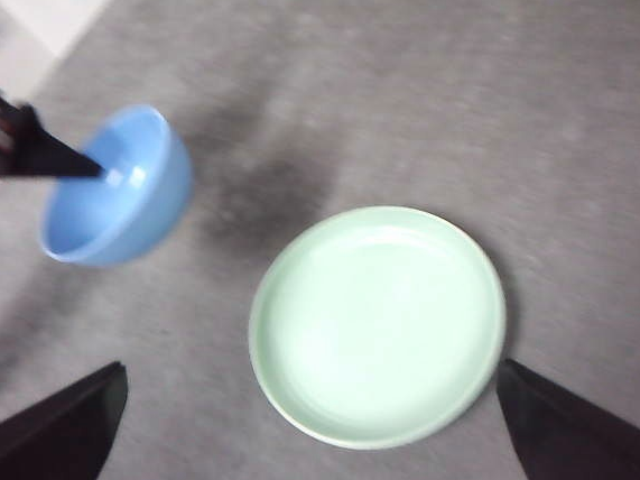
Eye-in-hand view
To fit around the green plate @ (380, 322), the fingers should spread 20 cm.
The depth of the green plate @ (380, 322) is 41 cm.
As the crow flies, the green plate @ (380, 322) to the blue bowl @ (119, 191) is 26 cm.
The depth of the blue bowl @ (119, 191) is 45 cm.
